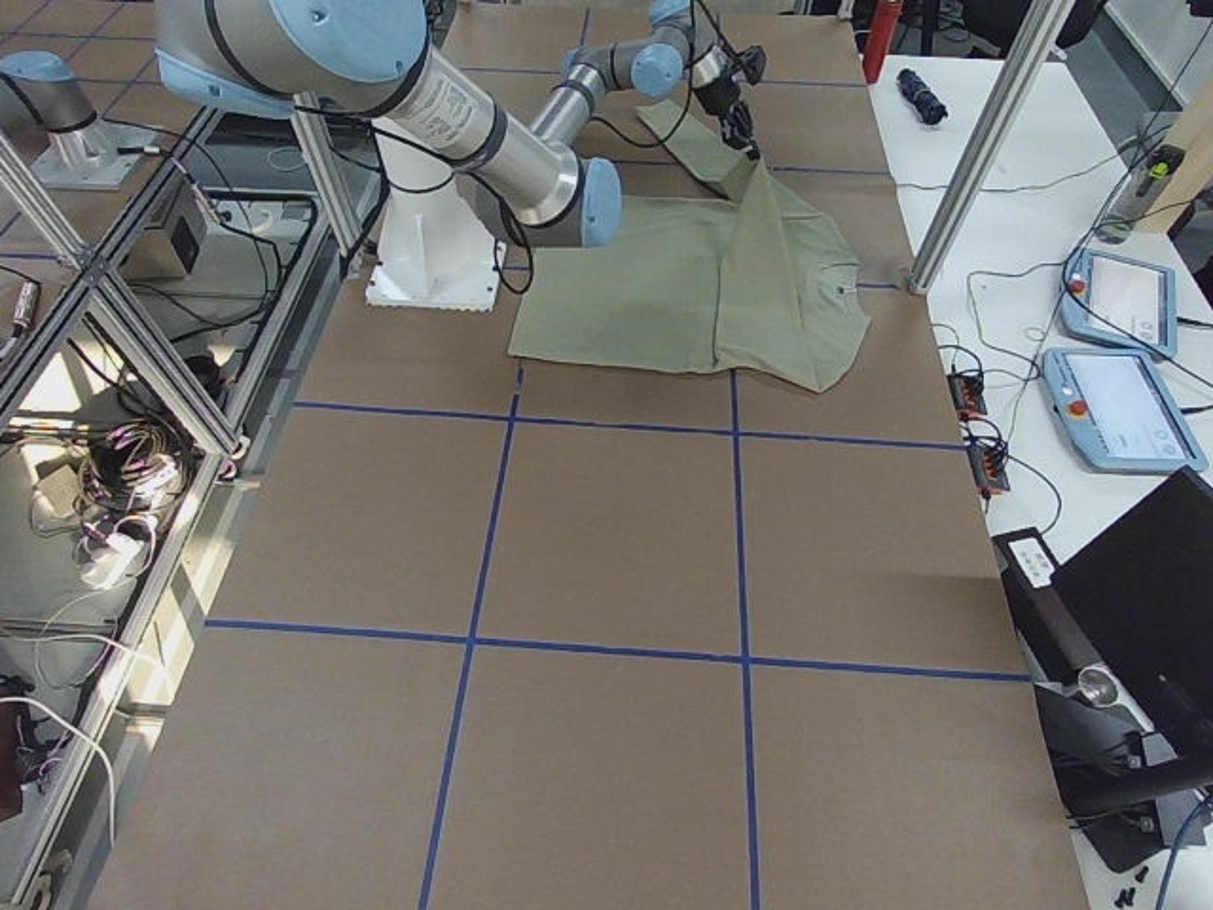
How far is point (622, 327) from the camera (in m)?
1.386
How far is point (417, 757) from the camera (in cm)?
93.2
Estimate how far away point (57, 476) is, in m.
2.016
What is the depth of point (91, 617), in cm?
179.3
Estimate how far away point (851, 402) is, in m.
1.283
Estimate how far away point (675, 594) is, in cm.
106.5
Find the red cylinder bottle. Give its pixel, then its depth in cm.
(882, 31), 199.0 cm
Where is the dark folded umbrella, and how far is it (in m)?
(931, 110), 1.962 m
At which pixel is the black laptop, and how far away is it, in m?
(1119, 637), 0.922 m
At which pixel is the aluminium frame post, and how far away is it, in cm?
(999, 131), 113.2 cm
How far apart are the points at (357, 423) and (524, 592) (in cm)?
45.4
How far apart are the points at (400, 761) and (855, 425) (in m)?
0.910
